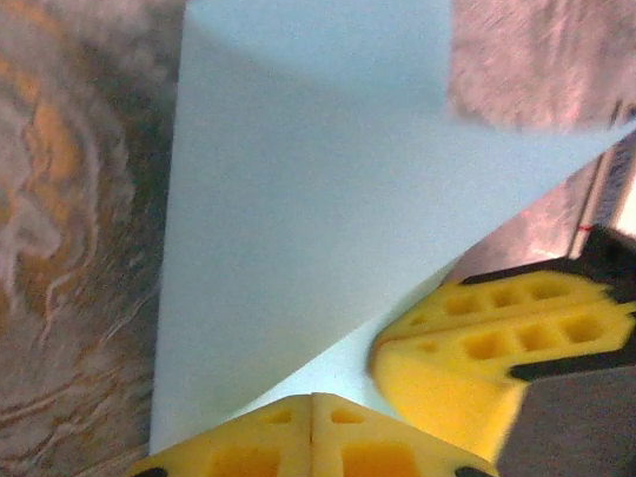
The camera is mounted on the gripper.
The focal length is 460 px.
Input: Based on this photo, what's the distance between the spot at <279, 428> and the spot at <35, 404> (inches)?
Output: 1.5 in
Input: Let me know the depth of the spot at <78, 474>. [inches]
Output: 2.9 in
Input: How far away from the viewer does the spot at <70, 289> sit (inches)?
Output: 2.6 in
Input: I'd like the distance from the camera to the spot at <369, 424>. [inches]
Output: 3.0 in
Input: the camera and the spot at <153, 131> less than 3.8 in apart? Return a boolean.
Output: true
Input: depth of the spot at <180, 251>
[inches]
Output: 3.0 in
Input: Range to the spot at <35, 404> (inches)?
Output: 2.6 in
Input: How far does the spot at <279, 428> lie from the point of view of this shot (inches)?
Output: 2.9 in
